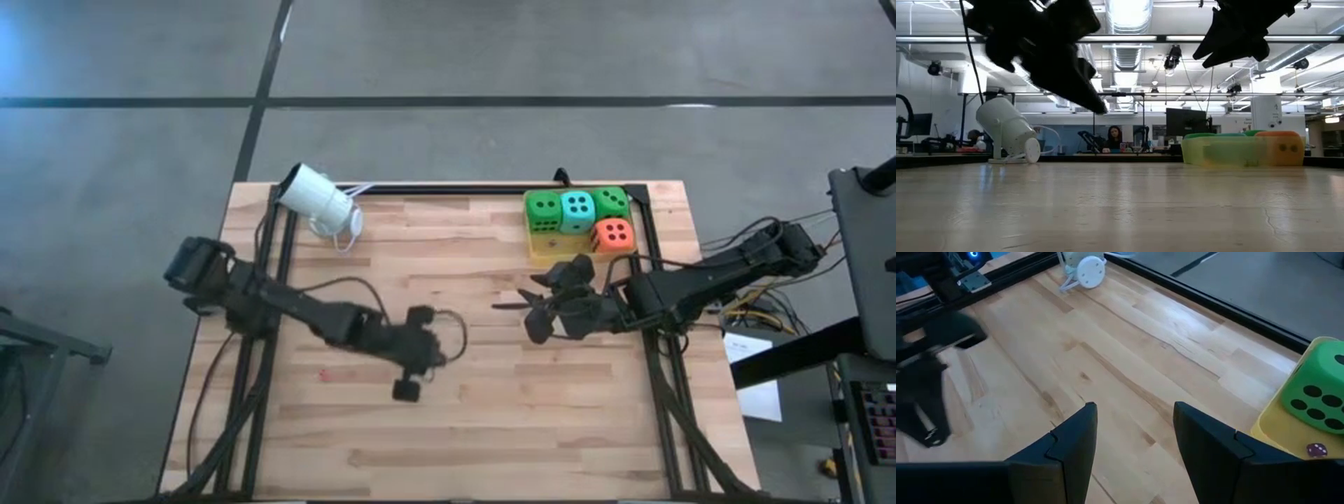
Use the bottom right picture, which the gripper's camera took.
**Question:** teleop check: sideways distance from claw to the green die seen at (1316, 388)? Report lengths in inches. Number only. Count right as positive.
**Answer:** +8.2

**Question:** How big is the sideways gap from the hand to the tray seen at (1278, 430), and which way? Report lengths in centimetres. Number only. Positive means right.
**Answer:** +19.3

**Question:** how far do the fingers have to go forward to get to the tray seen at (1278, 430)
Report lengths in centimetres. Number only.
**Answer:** 15.2

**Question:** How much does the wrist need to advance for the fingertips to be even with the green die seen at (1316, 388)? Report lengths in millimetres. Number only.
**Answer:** 136

